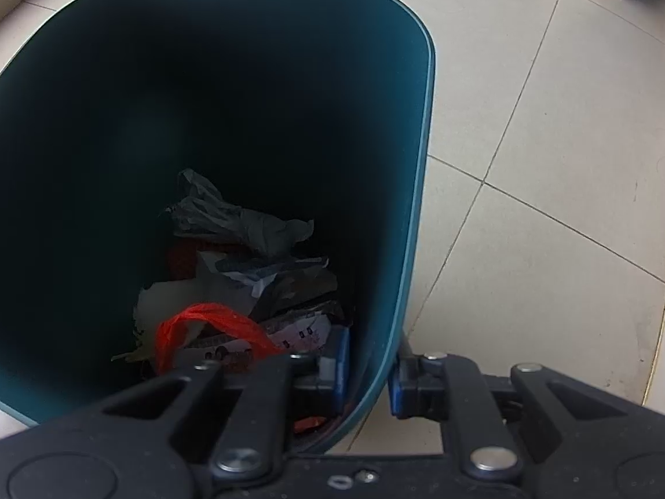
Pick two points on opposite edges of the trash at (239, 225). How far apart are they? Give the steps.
Actual span ≈ 11.0 cm
Edge pixels: (180, 200), (291, 248)
Span in pixels = √((291 − 180)² + (248 − 200)²) = 121 px
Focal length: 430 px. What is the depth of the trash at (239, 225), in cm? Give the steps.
Depth = focal length × actual span ÷ span in pixels = 430 × 11.0 ÷ 121 = 39.1 cm
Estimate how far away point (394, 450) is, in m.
0.365
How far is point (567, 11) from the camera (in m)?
0.696
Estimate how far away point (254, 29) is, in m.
0.226
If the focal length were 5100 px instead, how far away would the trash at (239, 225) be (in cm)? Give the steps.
Depth = focal length × actual span ÷ span in pixels = 5100 × 11.0 ÷ 121 = 463.6 cm
